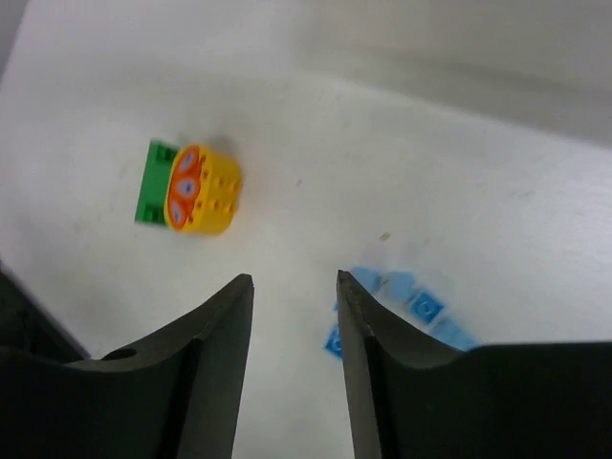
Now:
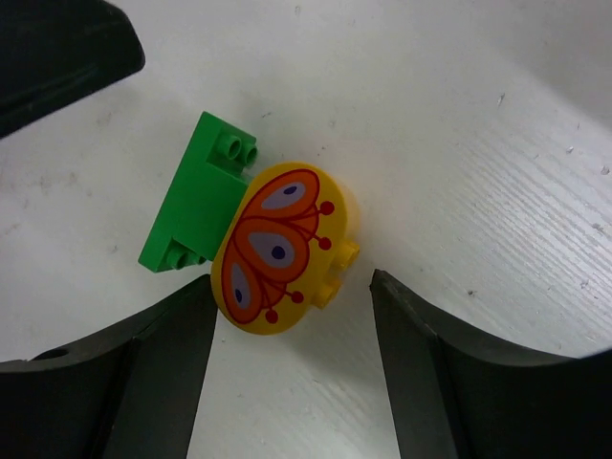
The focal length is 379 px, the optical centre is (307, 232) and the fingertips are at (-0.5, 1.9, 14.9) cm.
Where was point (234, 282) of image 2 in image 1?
[174, 210]
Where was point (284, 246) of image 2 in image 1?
[190, 184]
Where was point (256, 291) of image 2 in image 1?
[183, 209]
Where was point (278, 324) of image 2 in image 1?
[194, 222]
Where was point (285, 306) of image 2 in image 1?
[196, 211]
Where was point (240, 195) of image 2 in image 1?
[171, 170]
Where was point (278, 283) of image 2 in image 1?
[191, 202]
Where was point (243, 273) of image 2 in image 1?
[177, 204]
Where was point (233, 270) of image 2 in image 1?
[173, 204]
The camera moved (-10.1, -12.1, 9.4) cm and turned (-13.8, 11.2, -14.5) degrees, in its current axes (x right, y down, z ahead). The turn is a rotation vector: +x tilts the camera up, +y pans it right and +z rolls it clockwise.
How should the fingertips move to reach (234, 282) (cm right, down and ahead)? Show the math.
In image 1: (174, 210)
Lens distortion: small
Corrected for the turn = (174, 210) rotated by (13.8, -11.2, 14.5) degrees = (97, 60)
Disparity in y = 60 - 282 = -222 px
Pixels from centre = 60 - 232 = -172 px
Depth = (focal length * move down - pixels from centre * move ahead) / disparity = (379 * (-12.1) - (-172) * 9.4) / (-222) = (-4585.9 - (-1616.8)) / (-222) = -2969.1 / (-222) = 13.4 cm
Right of the camera = (x - centre x) * depth / focal length = (234 - 307) * 13.4 / 379 = -2.6 cm
Down from the camera = (y - centre y) * depth / focal length = (282 - 232) * 13.4 / 379 = 1.8 cm
Offset = (right, down, depth) - fingertips = (-2.6, 1.8, 13.4) - (-0.5, 1.9, 14.9) = (-2.1, -0.1, -1.5) cm
Between the fingers? maybe
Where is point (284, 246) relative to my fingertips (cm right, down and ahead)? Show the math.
In image 1: (190, 184)
Lens distortion: small
Corrected for the turn = (190, 184) rotated by (13.8, -11.2, 14.5) degrees = (122, 35)
Disparity in y = 35 - 246 = -211 px
Pixels from centre = 35 - 232 = -197 px
Depth = (focal length * move down - pixels from centre * move ahead) / disparity = (379 * (-12.1) - (-197) * 9.4) / (-211) = (-4585.9 - (-1851.8)) / (-211) = -2734.1 / (-211) = 13.0 cm
Right of the camera = (x - centre x) * depth / focal length = (284 - 307) * 13.0 / 379 = -0.8 cm
Down from the camera = (y - centre y) * depth / focal length = (246 - 232) * 13.0 / 379 = 0.5 cm
Offset = (right, down, depth) - fingertips = (-0.8, 0.5, 13.0) - (-0.5, 1.9, 14.9) = (-0.3, -1.4, -1.9) cm
Between the fingers? no
